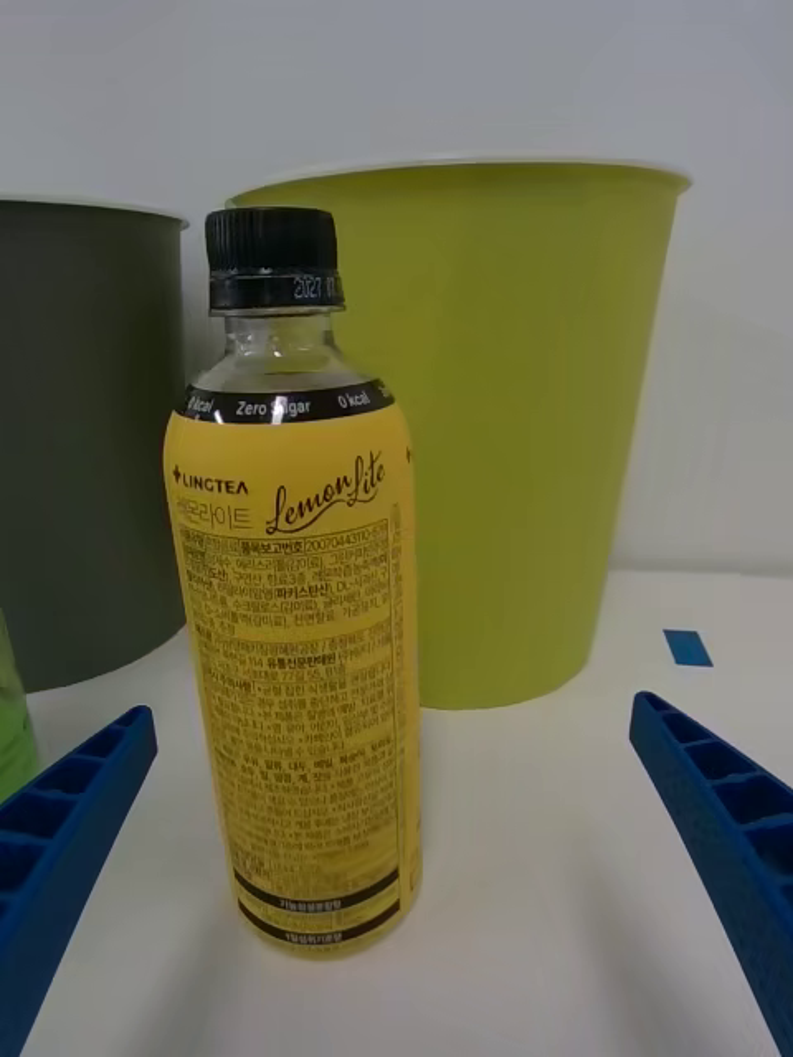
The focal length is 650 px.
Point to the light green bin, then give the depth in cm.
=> (x=498, y=431), 25.5 cm
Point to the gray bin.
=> (x=85, y=448)
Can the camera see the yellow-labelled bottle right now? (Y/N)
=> Y
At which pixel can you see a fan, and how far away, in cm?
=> I can't see the fan here.
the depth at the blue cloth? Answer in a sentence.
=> I can't see the blue cloth here.
